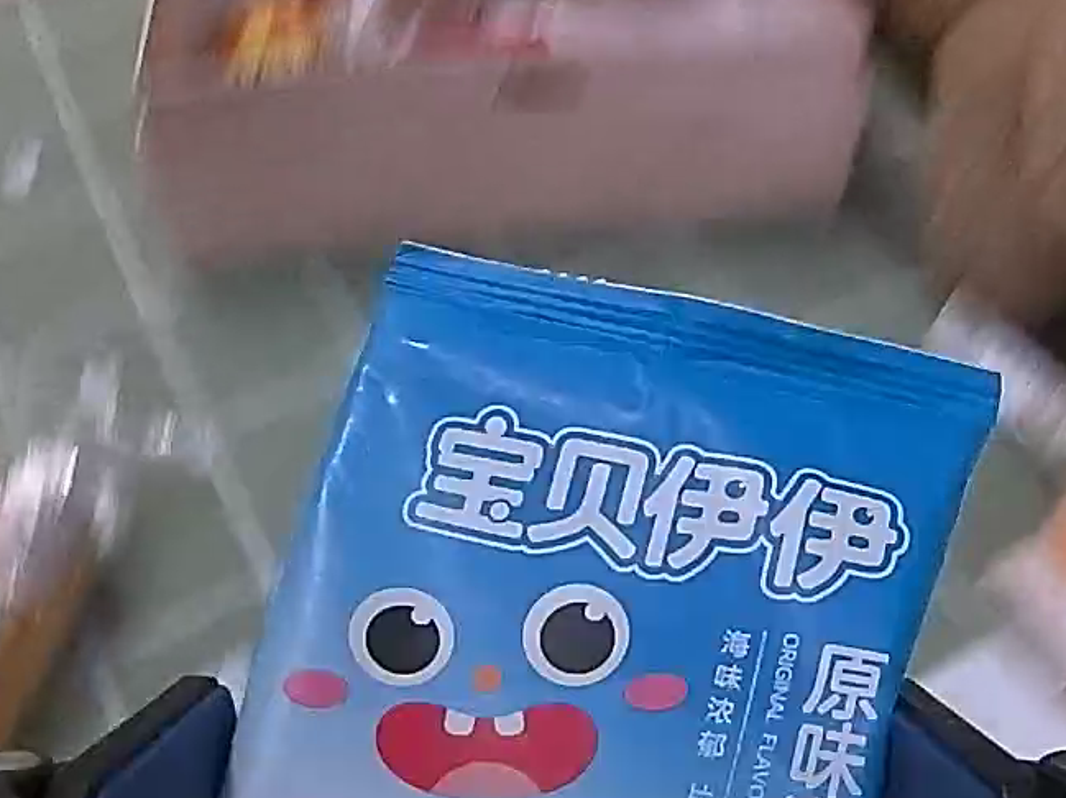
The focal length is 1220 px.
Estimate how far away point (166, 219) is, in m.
0.332
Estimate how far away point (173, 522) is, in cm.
29.8
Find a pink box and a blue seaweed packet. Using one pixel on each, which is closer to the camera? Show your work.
Pink box: at (705, 96), depth ≈ 32.0 cm
Blue seaweed packet: at (613, 570), depth ≈ 11.2 cm
Compare the depths: 11.2 < 32.0
Answer: blue seaweed packet
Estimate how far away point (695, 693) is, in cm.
10.8
